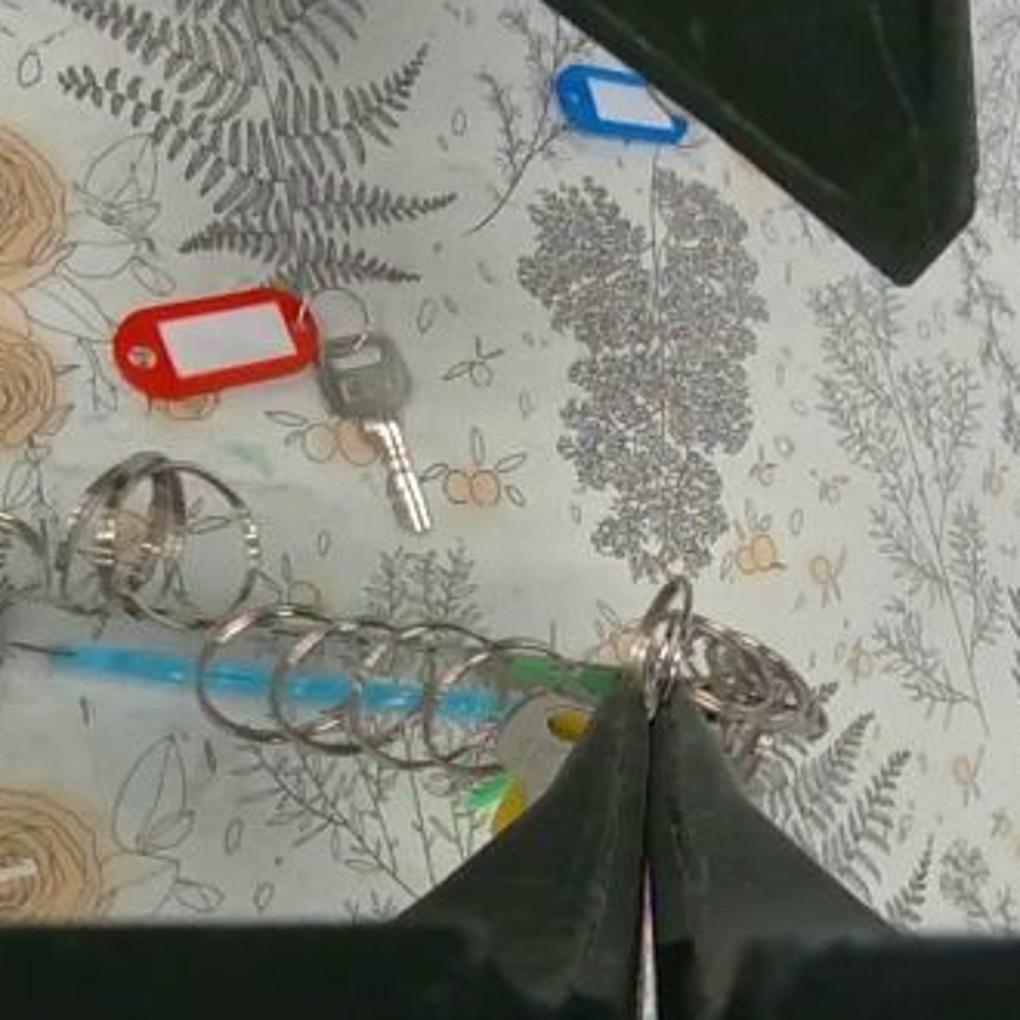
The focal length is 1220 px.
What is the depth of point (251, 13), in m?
0.302
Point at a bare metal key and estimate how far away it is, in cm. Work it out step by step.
Pixel: (360, 375)
Opposite edges: (345, 344), (428, 510)
Size in the image = √((428 − 345)² + (510 − 344)²) = 186 px
Actual size ≈ 4.6 cm
Depth = focal length × actual size / size in the image = 1220 × 4.6 / 186 = 30.2 cm
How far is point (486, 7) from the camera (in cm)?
34.4
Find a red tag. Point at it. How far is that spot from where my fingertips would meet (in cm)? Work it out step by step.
Where the fingertips would meet: at (651, 724), depth ≈ 14.9 cm
Red tag: at (202, 344), depth ≈ 27.9 cm
Forward = object depth − fingertip depth = 27.9 − 14.9 = 13.0 cm
Right of the fingertips ≈ -10.5 cm
Down from the fingertips ≈ -7.2 cm
Total distance = √(forward² + right² + down²) = √(13.0² + (-10.5)² + (-7.2)²) = 18.2 cm
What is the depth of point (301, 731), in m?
0.280
